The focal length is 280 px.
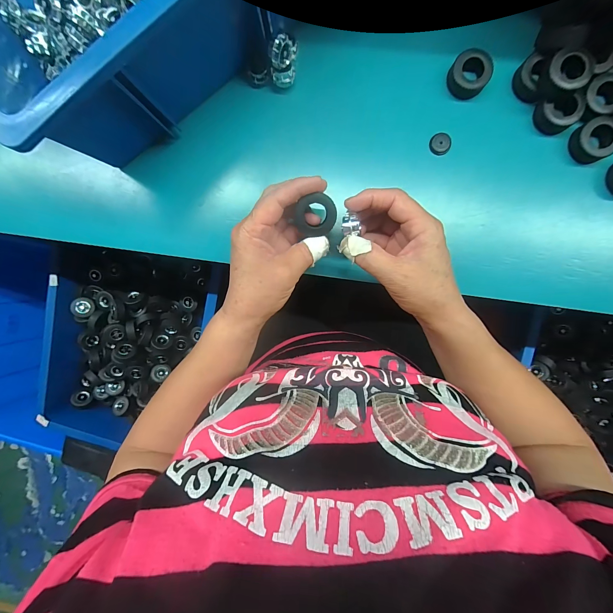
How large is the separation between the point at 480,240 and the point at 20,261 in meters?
1.21

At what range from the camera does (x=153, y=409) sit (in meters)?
0.28

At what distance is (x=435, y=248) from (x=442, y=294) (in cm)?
3.9

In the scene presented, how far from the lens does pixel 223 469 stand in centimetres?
18.1

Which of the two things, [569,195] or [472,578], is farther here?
[569,195]

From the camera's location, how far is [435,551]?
0.13 meters

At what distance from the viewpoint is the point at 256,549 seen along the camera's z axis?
139mm

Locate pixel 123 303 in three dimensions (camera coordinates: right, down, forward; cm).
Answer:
(-32.3, -0.4, 48.9)

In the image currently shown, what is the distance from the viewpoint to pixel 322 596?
12.3cm

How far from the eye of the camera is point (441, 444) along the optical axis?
0.609 feet

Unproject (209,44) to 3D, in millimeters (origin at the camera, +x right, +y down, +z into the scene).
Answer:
(-87, -235, 248)

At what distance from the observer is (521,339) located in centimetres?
47.9

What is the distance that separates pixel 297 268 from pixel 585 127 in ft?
1.06

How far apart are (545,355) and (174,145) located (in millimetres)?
669

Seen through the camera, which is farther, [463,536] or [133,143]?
[133,143]

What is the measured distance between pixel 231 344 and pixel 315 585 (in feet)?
0.58

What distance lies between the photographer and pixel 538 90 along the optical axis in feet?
0.89

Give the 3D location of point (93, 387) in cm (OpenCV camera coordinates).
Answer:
(-42.7, 16.4, 55.9)

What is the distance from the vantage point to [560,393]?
49.4 cm

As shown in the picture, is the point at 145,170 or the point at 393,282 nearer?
the point at 393,282

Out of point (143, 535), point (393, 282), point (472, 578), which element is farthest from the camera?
point (393, 282)

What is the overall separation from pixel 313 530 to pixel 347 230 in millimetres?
211

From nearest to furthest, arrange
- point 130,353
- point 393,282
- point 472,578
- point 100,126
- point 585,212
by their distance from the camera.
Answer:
point 472,578 < point 393,282 < point 100,126 < point 585,212 < point 130,353
